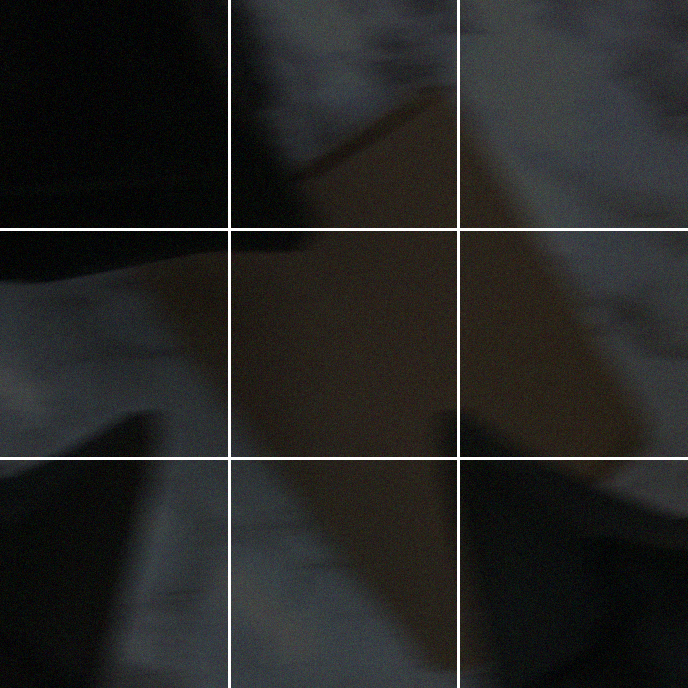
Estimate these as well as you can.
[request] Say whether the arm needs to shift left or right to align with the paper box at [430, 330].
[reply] Right.
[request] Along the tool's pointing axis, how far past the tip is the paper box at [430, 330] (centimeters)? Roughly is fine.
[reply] ~8 centimetres.
